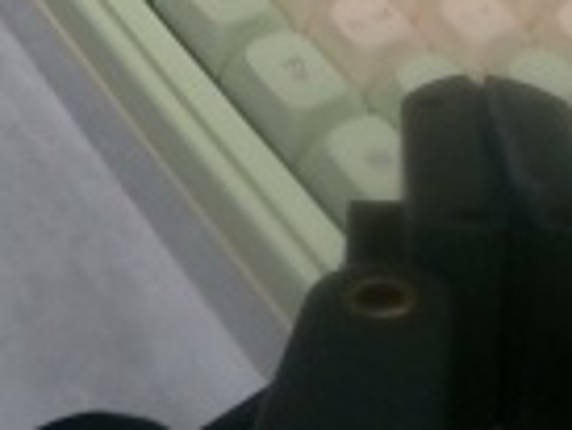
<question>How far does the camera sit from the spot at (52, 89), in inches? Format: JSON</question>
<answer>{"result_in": 7}</answer>
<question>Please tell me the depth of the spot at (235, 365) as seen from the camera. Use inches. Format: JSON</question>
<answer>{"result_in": 6}</answer>
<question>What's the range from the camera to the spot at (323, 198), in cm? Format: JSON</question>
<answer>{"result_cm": 15}</answer>
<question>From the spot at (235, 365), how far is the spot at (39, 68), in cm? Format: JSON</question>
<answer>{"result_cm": 8}</answer>
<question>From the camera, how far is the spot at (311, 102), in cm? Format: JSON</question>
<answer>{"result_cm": 15}</answer>
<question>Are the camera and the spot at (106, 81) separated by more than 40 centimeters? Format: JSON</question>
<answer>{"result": false}</answer>
